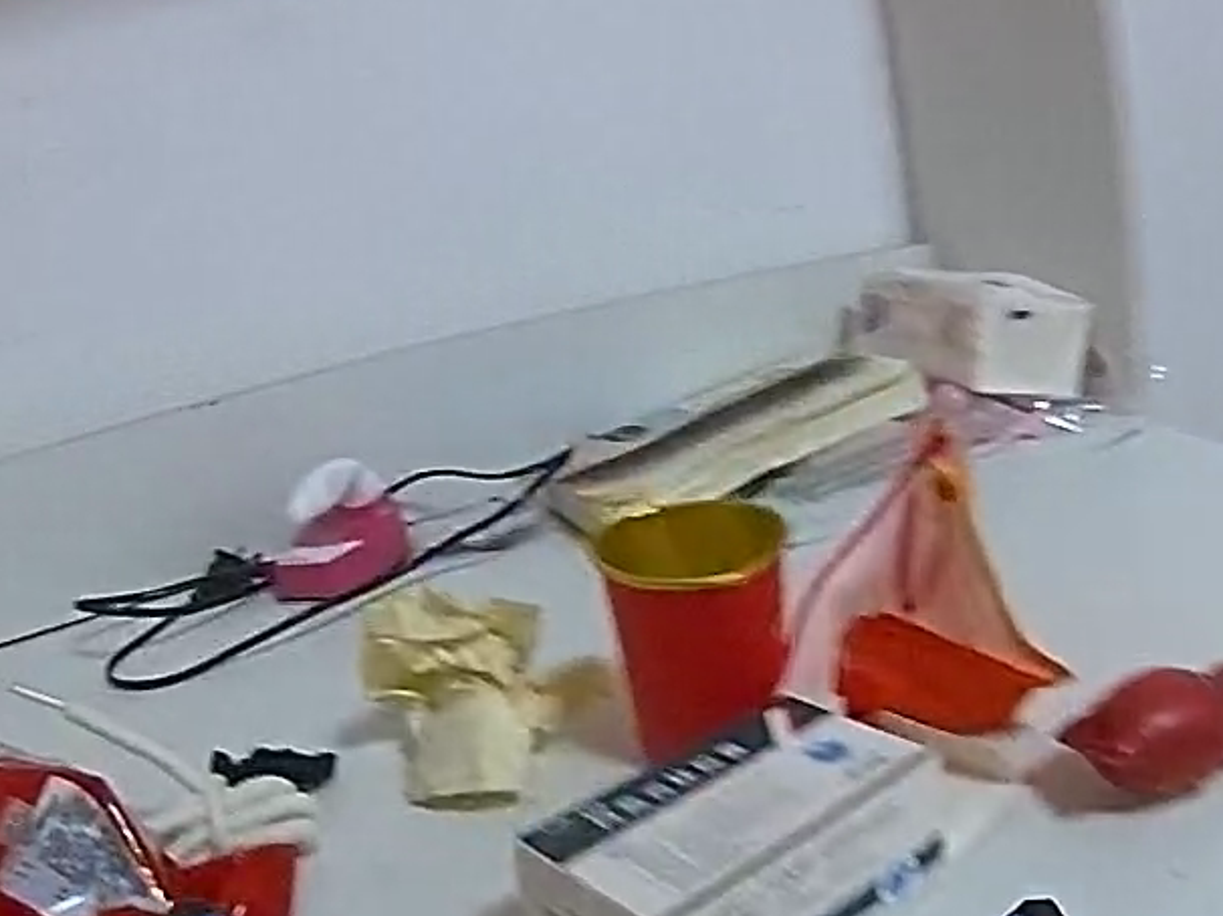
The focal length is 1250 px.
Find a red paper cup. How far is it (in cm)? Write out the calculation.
Pixel: (707, 668)
Edges: (620, 645), (783, 605)
Apparent size = √((783 - 620)² + (645 - 605)²) = 168 px
Physical size ≈ 5.4 cm
Distance from the camera = focal length × physical size / apparent size = 1250 × 5.4 / 168 = 40.2 cm
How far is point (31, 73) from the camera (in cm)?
58.8
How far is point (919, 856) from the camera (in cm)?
33.9
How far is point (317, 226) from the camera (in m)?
0.681
